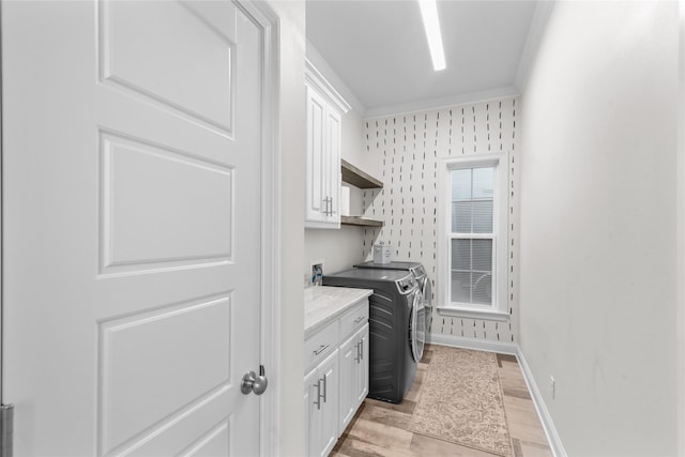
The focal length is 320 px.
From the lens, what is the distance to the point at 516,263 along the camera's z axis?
3.39 meters

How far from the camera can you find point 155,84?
77cm

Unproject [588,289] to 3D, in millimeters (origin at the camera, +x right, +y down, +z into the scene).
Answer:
(1091, 271, 1427)

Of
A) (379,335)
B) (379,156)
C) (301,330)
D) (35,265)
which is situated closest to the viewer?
(35,265)

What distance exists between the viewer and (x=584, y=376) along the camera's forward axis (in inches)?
57.1

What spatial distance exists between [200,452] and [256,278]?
0.51 meters

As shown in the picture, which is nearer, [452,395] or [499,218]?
[452,395]

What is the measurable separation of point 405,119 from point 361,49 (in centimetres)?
129

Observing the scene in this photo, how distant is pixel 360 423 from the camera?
2203 mm

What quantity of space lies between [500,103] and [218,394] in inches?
146

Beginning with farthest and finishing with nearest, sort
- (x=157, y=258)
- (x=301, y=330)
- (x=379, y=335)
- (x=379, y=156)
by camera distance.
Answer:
(x=379, y=156) > (x=379, y=335) > (x=301, y=330) > (x=157, y=258)

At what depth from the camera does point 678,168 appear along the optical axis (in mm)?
812

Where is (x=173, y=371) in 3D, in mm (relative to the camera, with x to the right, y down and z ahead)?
(-430, 366, 820)

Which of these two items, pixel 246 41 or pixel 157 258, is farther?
pixel 246 41

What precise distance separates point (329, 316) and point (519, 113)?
3015 millimetres

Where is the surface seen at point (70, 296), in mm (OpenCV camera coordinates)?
(-510, 128, 602)

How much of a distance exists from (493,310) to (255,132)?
334cm

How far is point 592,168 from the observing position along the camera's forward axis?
4.52 ft

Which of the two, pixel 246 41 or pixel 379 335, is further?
pixel 379 335

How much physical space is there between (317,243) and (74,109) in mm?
2263

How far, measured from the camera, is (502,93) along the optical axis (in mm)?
3379

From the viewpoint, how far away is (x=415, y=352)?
8.72 ft

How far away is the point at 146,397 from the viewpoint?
2.47 ft
